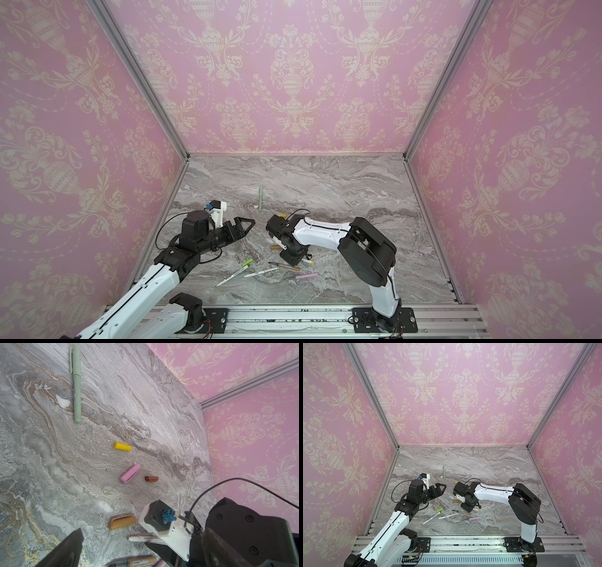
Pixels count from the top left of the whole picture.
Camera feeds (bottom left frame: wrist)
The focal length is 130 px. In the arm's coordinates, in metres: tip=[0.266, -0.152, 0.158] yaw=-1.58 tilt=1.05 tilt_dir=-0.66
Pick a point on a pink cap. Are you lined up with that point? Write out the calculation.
Pink cap: at (130, 473)
Spot straight below the gripper: (65, 520)
Gap right in the image ≈ 0.110 m
Gap up in the image ≈ 0.078 m
Image right, in the arm's axes = (cos(yaw), sin(yaw)) = (cos(-1.58), sin(-1.58)) = (-0.009, -1.000)
Image up, in the arm's axes = (-sin(yaw), cos(yaw)) = (1.000, -0.009)
Move = gap right * image right + gap up * image up = 0.110 * (-0.009, -1.000) + 0.078 * (1.000, -0.009) = (0.077, -0.111) m
New position = tip + move = (0.266, -0.152) + (0.077, -0.111) = (0.343, -0.263) m
Distance to move = sqrt(0.077^2 + (-0.111)^2) = 0.135 m
Lined up (within 0.02 m)? 0.135 >= 0.02, so no
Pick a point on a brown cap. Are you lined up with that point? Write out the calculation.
Brown cap: at (152, 479)
Spot straight below the gripper: (65, 520)
Gap right in the image ≈ 0.183 m
Gap up in the image ≈ 0.075 m
Image right, in the arm's axes = (cos(yaw), sin(yaw)) = (cos(-1.58), sin(-1.58)) = (-0.009, -1.000)
Image up, in the arm's axes = (-sin(yaw), cos(yaw)) = (1.000, -0.009)
Move = gap right * image right + gap up * image up = 0.183 * (-0.009, -1.000) + 0.075 * (1.000, -0.009) = (0.073, -0.184) m
New position = tip + move = (0.266, -0.152) + (0.073, -0.184) = (0.339, -0.336) m
Distance to move = sqrt(0.073^2 + (-0.184)^2) = 0.198 m
Lined up (within 0.02 m)? 0.198 >= 0.02, so no
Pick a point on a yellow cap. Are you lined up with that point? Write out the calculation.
Yellow cap: at (122, 446)
Spot straight below the gripper: (65, 520)
Gap right in the image ≈ 0.087 m
Gap up in the image ≈ 0.128 m
Image right, in the arm's axes = (cos(yaw), sin(yaw)) = (cos(-1.58), sin(-1.58)) = (-0.009, -1.000)
Image up, in the arm's axes = (-sin(yaw), cos(yaw)) = (1.000, -0.009)
Move = gap right * image right + gap up * image up = 0.087 * (-0.009, -1.000) + 0.128 * (1.000, -0.009) = (0.127, -0.088) m
New position = tip + move = (0.266, -0.152) + (0.127, -0.088) = (0.393, -0.240) m
Distance to move = sqrt(0.127^2 + (-0.088)^2) = 0.155 m
Lined up (within 0.02 m)? 0.155 >= 0.02, so no
